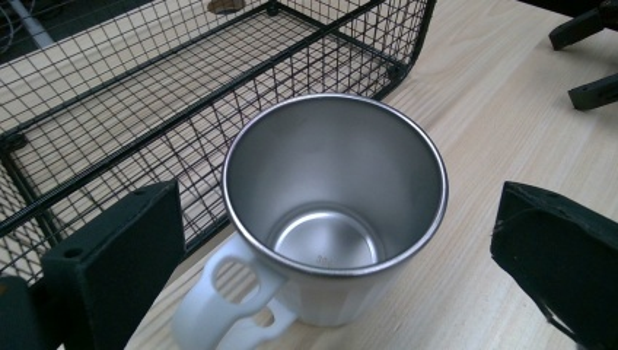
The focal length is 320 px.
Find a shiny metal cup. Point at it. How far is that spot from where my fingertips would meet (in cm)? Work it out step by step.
Where the fingertips would meet: at (336, 196), depth ≈ 11.4 cm
Shiny metal cup: at (335, 185), depth ≈ 19.3 cm
Ahead = object depth - fingertip depth = 19.3 - 11.4 = 7.9 cm
Right of the fingertips ≈ 0.7 cm
Down from the fingertips ≈ -0.1 cm
Distance = √(ahead² + right² + down²) = √(7.9² + 0.7² + (-0.1)²) = 7.9 cm
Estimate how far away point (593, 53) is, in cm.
33.8
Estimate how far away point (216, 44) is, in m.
0.35
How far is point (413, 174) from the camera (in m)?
0.15
